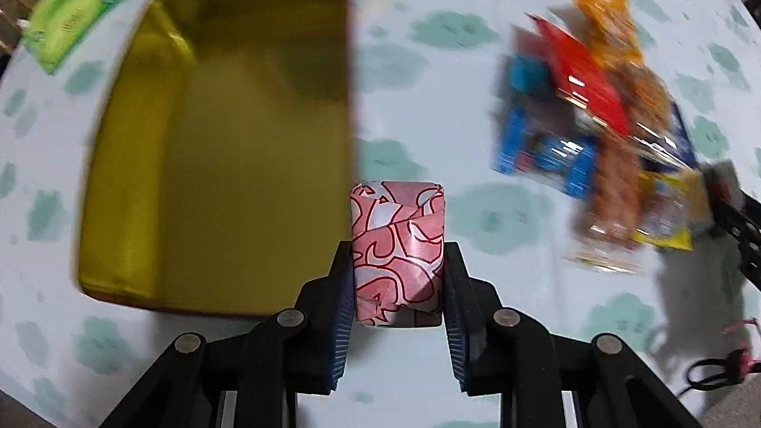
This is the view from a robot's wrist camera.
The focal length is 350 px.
Check whether the width of the red packet seen at (396, 217) is under 4cm. Return JSON.
=> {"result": true}
What is the real-world size of the red packet seen at (396, 217) at its longest? In cm, please. Return JSON.
=> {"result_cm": 4.9}
Need depth of the red packet seen at (396, 217) from the camera. In cm, please. Return JSON.
=> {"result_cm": 11.1}
